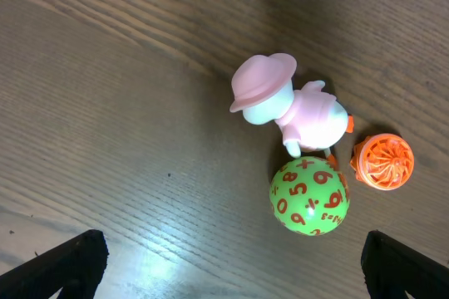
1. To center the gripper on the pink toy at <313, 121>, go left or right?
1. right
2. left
1.
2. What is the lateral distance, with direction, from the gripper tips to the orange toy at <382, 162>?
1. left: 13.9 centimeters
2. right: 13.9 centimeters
2.
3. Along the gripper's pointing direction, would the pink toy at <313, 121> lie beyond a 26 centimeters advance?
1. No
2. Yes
1.
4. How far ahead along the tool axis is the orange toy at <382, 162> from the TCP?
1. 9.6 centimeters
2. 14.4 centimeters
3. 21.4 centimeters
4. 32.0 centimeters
2.
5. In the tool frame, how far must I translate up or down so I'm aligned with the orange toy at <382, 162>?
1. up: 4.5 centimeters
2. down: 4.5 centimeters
2.
